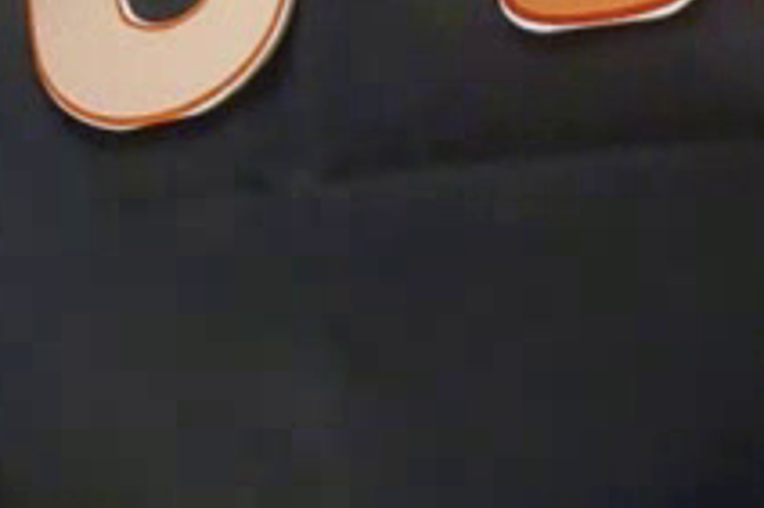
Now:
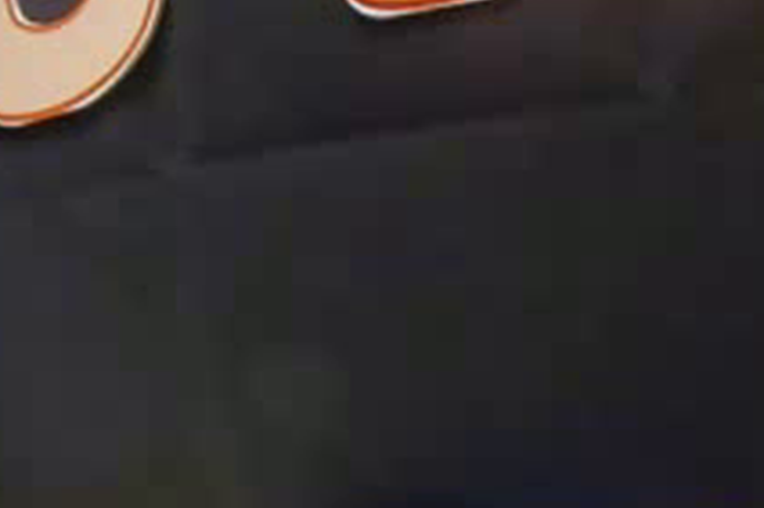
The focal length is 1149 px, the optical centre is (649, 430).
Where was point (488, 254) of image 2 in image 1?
[649, 287]
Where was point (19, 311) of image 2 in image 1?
[121, 327]
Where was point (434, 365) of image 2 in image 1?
[583, 403]
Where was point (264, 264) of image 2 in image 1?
[400, 289]
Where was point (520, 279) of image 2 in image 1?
[683, 315]
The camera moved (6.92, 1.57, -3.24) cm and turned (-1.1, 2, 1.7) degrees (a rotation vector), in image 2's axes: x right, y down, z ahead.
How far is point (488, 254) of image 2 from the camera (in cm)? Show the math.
Same point in image 1: (649, 287)
Lens distortion: too large to triangulate
Estimated depth ≈ 66.5 cm
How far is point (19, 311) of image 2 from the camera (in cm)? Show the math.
Same point in image 1: (121, 327)
Lens distortion: too large to triangulate
Estimated depth ≈ 75.8 cm
